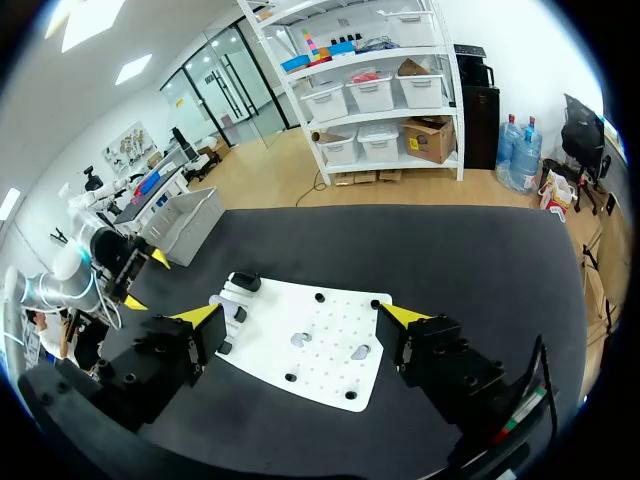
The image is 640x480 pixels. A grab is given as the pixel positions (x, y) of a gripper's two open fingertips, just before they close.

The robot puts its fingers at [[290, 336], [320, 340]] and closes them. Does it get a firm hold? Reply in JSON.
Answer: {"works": true}

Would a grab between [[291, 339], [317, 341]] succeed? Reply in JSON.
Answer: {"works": true}

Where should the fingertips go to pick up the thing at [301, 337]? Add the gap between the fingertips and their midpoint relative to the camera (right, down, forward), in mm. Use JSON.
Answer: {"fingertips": [[285, 344], [323, 339]], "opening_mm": 53, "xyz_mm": [-5, 142, 249]}

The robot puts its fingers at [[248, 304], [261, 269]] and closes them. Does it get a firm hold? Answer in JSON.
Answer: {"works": true}

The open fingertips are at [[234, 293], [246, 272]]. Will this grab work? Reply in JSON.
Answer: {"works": true}

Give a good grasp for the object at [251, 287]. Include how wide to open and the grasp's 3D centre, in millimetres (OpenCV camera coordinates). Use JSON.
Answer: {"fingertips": [[231, 287], [270, 286]], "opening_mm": 85, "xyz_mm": [-99, 92, 345]}

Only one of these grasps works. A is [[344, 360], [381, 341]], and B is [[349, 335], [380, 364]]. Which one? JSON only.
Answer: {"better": "B", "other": "slips"}

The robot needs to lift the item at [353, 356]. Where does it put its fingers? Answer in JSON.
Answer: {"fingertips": [[353, 341], [372, 362]]}

